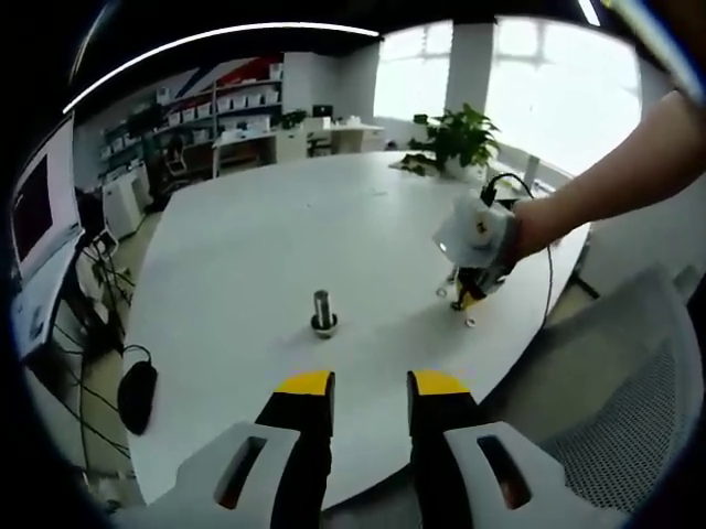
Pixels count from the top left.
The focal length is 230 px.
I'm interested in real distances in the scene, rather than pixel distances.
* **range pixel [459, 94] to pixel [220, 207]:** 3.03 metres
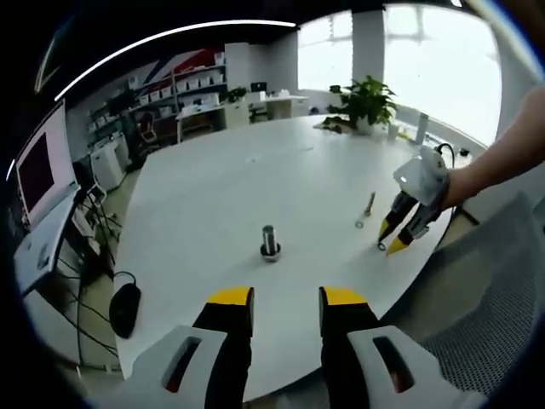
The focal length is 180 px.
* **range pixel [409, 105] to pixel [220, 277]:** 2.93 metres
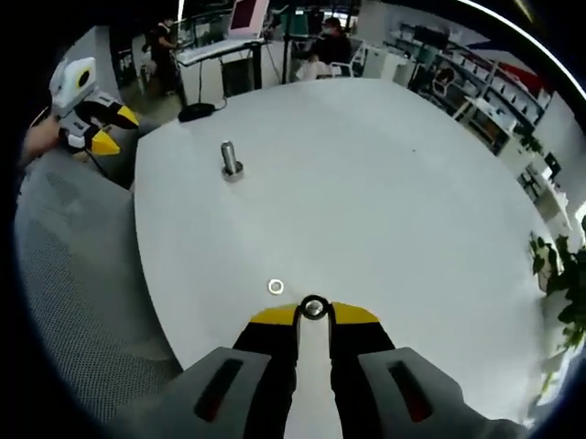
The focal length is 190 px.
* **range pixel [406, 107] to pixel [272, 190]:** 0.64 metres
